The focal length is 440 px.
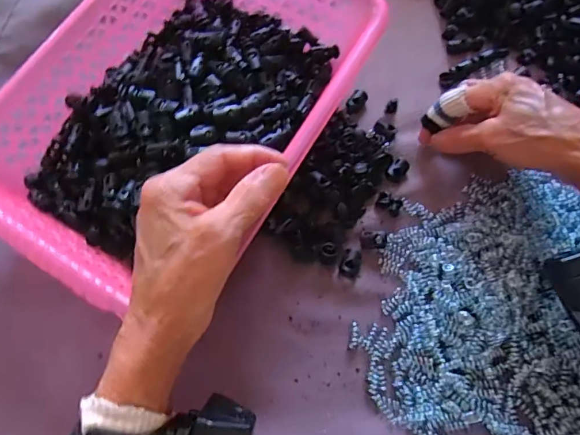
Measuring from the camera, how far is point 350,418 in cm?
32.8

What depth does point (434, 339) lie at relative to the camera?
338mm

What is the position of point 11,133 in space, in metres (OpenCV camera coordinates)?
(-0.215, -0.065, 0.327)

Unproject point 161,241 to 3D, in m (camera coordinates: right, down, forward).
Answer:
(-0.066, 0.012, 0.225)

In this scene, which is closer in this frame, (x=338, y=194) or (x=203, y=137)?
(x=203, y=137)

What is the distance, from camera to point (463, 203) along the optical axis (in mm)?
373

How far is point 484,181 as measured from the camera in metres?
0.380

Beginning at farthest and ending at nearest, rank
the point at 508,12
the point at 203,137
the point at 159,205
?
the point at 508,12 → the point at 203,137 → the point at 159,205

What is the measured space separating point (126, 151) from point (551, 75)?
1.232 ft

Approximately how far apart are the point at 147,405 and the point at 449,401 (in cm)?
21.2

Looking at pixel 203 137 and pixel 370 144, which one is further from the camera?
pixel 370 144

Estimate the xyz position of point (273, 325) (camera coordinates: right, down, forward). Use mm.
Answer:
(-13, 82, 345)

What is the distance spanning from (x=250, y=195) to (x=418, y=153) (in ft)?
0.679

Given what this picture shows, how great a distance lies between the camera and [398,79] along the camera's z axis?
0.415m

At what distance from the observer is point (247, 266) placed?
0.351 m

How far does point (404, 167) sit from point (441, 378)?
164 millimetres

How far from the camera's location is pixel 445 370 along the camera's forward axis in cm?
33.3

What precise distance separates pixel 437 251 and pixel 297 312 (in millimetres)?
117

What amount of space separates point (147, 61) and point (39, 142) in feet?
0.365

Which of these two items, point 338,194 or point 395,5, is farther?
point 395,5

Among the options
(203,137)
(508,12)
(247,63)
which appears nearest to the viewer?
(203,137)

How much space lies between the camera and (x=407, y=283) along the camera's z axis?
0.354 m

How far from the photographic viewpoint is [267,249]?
355 millimetres
